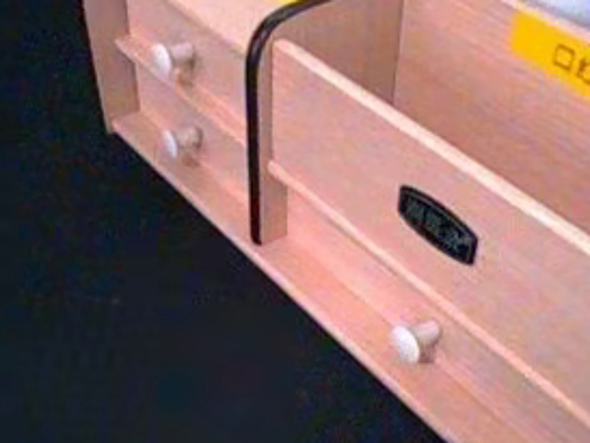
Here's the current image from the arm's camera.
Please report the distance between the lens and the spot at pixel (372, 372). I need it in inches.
Roughly 11 in from the viewpoint.
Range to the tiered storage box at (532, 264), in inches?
Maybe 8 in.
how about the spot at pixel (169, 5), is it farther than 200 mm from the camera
yes
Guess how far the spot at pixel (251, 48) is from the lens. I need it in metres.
It's about 0.27 m away.
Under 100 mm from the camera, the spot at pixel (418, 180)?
no
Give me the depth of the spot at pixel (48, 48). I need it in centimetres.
Close to 45 cm.
